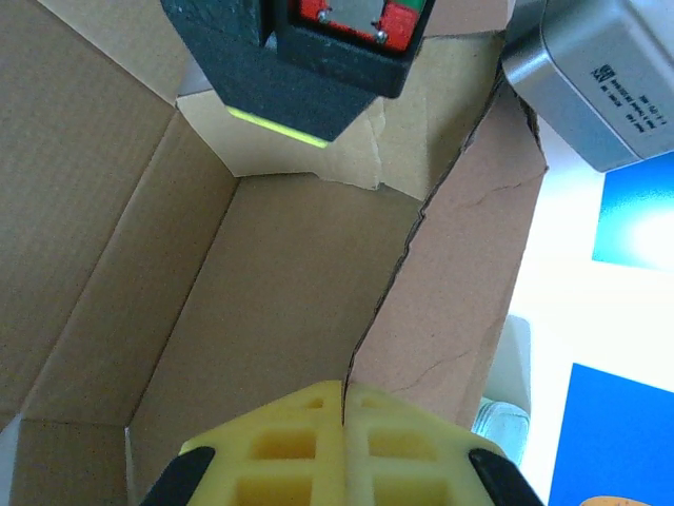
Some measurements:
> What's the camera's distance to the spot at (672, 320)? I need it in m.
Approx. 0.411 metres
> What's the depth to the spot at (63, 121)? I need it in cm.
Approx. 14.7 centimetres
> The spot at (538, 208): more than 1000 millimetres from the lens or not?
No
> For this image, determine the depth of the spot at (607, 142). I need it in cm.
Approx. 9.1 centimetres
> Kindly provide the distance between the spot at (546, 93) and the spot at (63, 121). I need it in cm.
Approx. 15.5 centimetres
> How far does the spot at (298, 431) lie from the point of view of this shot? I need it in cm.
Approx. 7.2 centimetres
